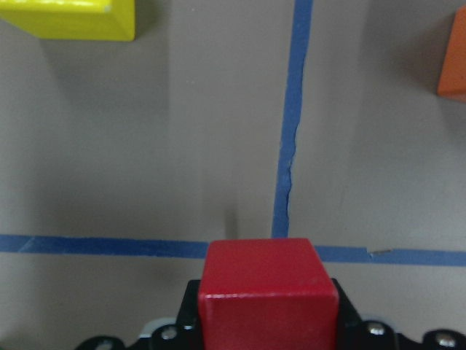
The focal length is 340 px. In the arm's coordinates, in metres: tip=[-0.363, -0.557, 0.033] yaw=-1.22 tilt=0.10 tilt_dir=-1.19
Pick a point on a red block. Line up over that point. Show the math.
Red block: pixel (269, 294)
Where the gripper would land: (261, 297)
Offset right in the picture ≈ -0.004 m
Offset up in the picture ≈ 0.019 m
Picture right, in the arm's axes = (cos(yaw), sin(yaw)) = (cos(-1.22), sin(-1.22)) = (0.344, -0.939)
Picture up, in the arm's axes = (-sin(yaw), cos(yaw)) = (0.939, 0.344)
Move = offset right × picture right + offset up × picture up = -0.004 × (0.344, -0.939) + 0.019 × (0.939, 0.344) = (0.016, 0.010) m
Goal = tip + move = (-0.363, -0.557) + (0.016, 0.010) = (-0.347, -0.547) m
Distance to move = √(0.016² + 0.010²) = 0.019 m
Lined up already (within 0.02 m)? 0.019 < 0.02, so yes
